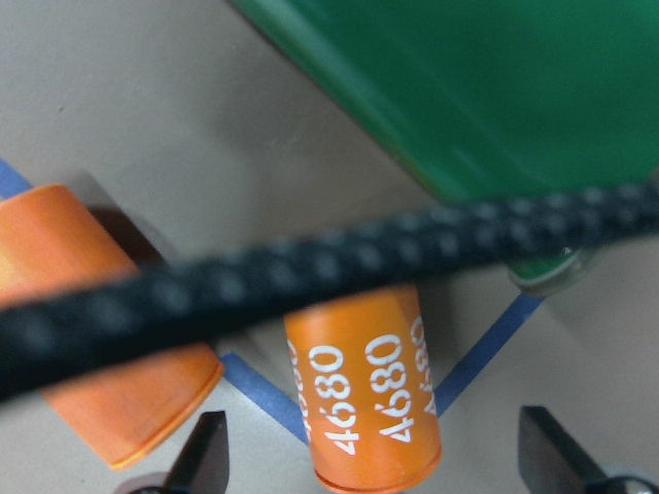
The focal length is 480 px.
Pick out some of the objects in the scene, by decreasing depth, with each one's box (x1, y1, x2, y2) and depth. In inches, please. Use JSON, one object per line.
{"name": "orange cylindrical battery", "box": [285, 285, 442, 494], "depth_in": 5.7}
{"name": "orange cylindrical battery", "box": [0, 185, 222, 469], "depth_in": 5.6}

